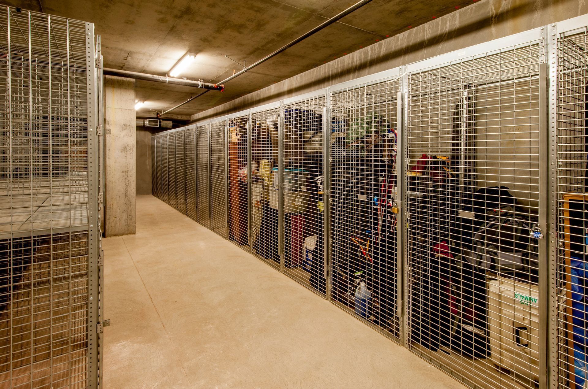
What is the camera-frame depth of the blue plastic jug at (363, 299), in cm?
286.1
